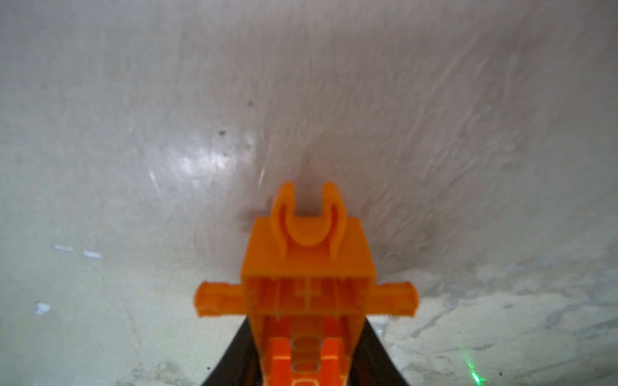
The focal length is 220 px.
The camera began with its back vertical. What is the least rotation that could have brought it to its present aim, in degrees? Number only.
57

